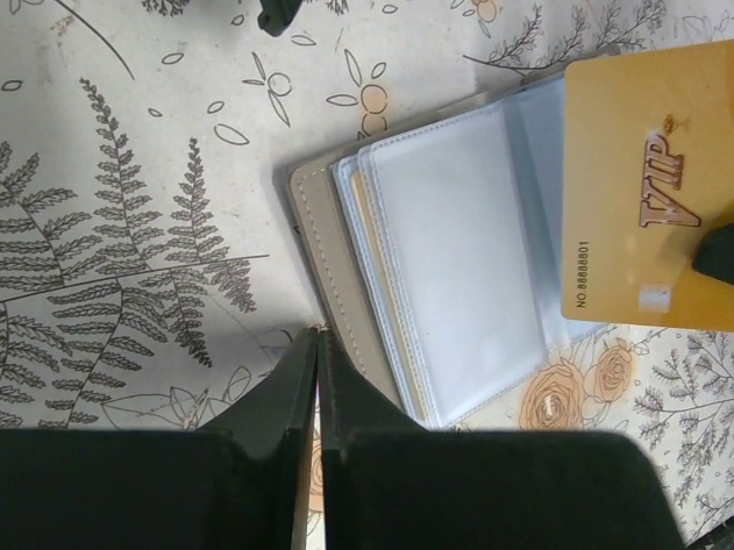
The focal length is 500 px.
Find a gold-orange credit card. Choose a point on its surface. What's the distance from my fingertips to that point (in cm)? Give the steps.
Where the fingertips would meet: at (318, 339), depth: about 14.9 cm
Gold-orange credit card: at (681, 113), depth: about 13.6 cm
Ahead = object depth - fingertip depth = 13.6 - 14.9 = -1.3 cm
Right of the fingertips: about 10.0 cm
Down from the fingertips: about -6.4 cm
Total distance = sqrt(ahead^2 + right^2 + down^2) = sqrt((-1.3)^2 + 10.0^2 + (-6.4)^2) = 11.9 cm
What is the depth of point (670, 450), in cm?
25.3
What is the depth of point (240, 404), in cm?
9.0
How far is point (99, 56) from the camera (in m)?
0.12
